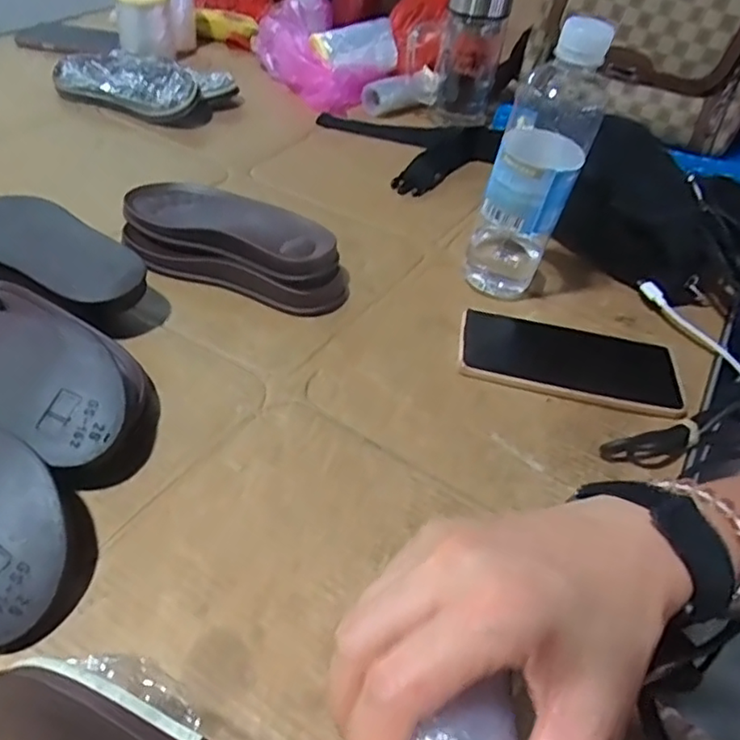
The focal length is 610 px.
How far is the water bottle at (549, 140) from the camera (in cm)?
46.5
